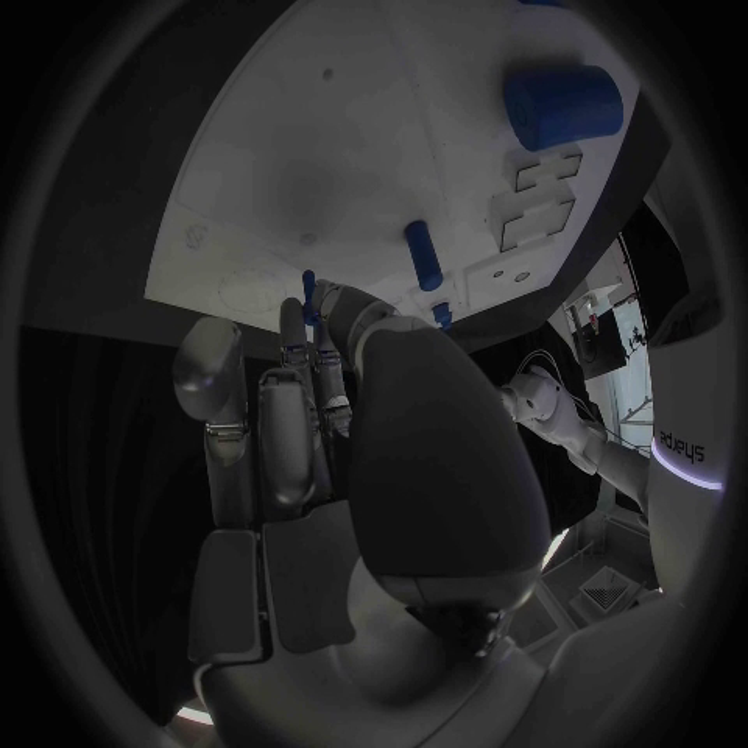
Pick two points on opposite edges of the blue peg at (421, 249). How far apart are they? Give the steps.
Real size ≈ 4.0 cm
Endpoints: (412, 221), (433, 288)
Size in the image = sqrt((433 - 412)^2 + (288 - 221)^2) = 70 px
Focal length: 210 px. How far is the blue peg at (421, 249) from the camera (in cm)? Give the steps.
Depth = focal length * real size / size in the image = 210 * 4.0 / 70 = 12.0 cm
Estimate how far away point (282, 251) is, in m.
0.12
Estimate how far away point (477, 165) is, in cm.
9.7
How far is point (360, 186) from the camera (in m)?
0.09
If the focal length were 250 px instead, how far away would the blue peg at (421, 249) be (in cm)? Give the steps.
Depth = focal length * real size / size in the image = 250 * 4.0 / 70 = 14.3 cm
